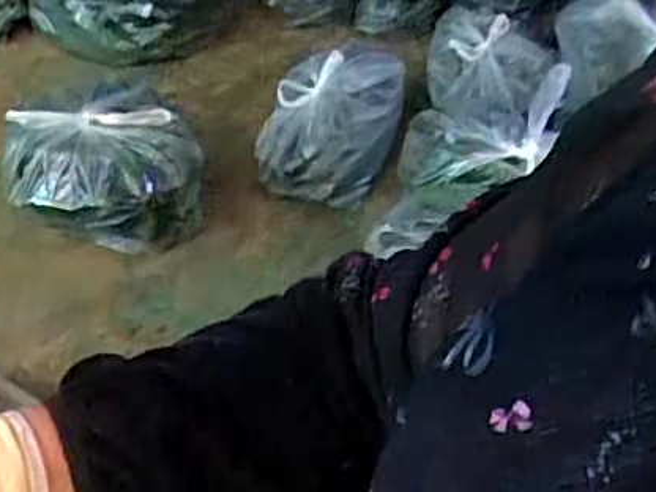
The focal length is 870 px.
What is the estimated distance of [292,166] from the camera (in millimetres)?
1376

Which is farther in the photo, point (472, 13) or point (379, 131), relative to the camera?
point (472, 13)

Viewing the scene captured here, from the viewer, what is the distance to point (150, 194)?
1265 mm

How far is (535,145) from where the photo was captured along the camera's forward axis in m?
1.27

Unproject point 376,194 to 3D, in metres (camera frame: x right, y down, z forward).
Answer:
(0.079, -0.084, 1.440)

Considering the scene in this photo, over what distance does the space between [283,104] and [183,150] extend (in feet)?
0.57

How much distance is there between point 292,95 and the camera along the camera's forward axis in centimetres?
139.4

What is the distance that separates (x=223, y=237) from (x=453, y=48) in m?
0.52

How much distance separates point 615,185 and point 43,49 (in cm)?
158.9

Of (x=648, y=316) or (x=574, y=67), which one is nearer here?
(x=648, y=316)

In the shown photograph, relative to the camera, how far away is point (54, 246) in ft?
4.26

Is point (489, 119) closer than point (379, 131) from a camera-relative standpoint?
Yes

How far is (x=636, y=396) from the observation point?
23.8 centimetres

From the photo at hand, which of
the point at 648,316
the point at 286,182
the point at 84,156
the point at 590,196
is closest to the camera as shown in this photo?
the point at 648,316

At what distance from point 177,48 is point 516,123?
0.79 metres

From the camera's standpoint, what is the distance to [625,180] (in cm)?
26.5

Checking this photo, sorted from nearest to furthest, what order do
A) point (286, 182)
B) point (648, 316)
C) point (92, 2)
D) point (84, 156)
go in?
1. point (648, 316)
2. point (84, 156)
3. point (286, 182)
4. point (92, 2)

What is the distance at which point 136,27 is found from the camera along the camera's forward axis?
1658mm

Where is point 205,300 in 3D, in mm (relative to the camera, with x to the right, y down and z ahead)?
(-192, 85, 1362)

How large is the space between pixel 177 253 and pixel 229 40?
0.57 m

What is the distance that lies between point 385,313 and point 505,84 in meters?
1.19

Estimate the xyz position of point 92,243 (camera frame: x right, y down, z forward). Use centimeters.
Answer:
(-35.7, -0.4, 130.9)

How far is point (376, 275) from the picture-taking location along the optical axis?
0.42m
